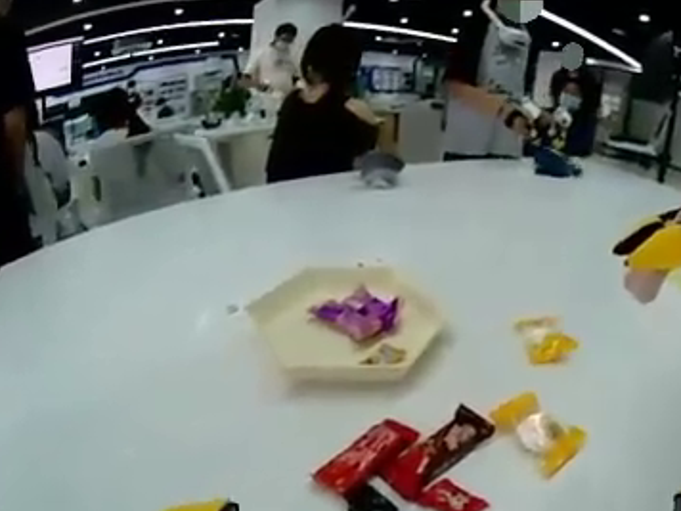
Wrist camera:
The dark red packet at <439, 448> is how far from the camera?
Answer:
0.264 meters from the camera.
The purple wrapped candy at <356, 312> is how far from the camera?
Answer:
0.440 meters from the camera.
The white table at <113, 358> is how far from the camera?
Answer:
0.410 meters from the camera.
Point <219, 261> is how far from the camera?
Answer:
0.634 meters from the camera.
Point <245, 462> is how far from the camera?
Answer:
0.281 meters from the camera.
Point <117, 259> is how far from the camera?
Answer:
0.679 meters from the camera.
